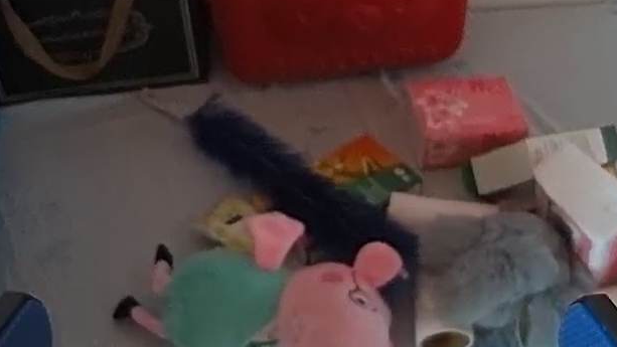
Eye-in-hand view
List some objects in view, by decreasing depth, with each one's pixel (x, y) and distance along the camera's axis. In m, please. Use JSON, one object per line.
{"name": "pink box", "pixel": [458, 120], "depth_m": 0.621}
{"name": "dark blue fuzzy duster", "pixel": [337, 221], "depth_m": 0.544}
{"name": "cardboard tube", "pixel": [418, 213], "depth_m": 0.541}
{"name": "gray plush toy", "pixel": [481, 273], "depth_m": 0.431}

